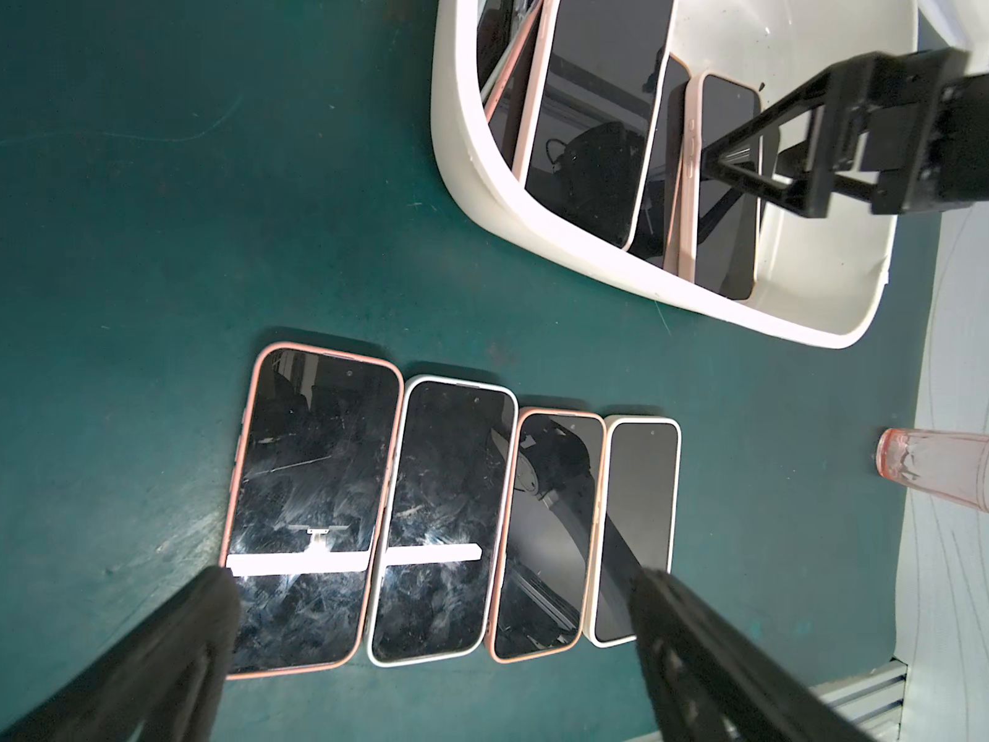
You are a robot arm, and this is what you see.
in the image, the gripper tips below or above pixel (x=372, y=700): above
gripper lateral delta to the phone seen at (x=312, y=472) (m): left by 0.06
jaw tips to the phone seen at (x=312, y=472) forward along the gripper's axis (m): 0.10
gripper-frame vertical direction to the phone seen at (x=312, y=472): down
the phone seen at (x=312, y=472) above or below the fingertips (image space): above
